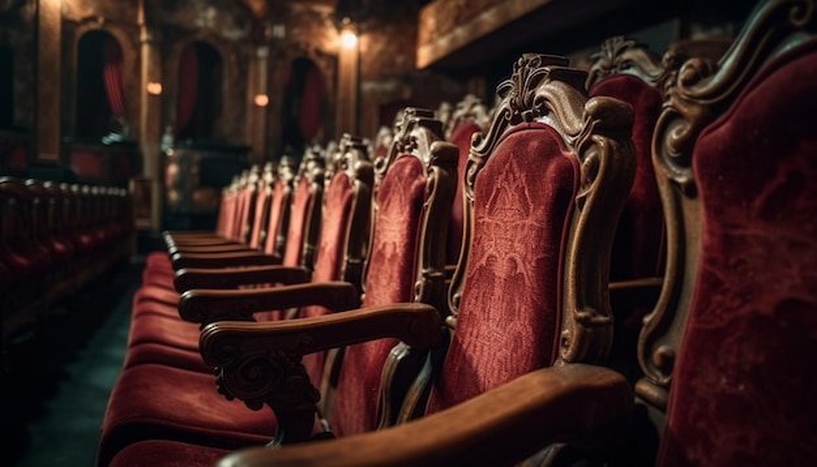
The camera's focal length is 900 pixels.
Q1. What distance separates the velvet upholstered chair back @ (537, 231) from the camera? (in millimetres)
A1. ~1465 millimetres

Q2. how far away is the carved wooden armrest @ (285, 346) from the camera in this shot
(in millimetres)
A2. ~1646 millimetres

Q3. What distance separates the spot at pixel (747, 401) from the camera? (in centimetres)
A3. ~116.9 centimetres

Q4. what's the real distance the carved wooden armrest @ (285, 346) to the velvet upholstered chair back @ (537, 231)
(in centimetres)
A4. ~51.4 centimetres

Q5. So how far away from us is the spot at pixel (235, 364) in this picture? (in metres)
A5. ~1.615 metres

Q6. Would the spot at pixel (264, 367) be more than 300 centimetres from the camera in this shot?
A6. No

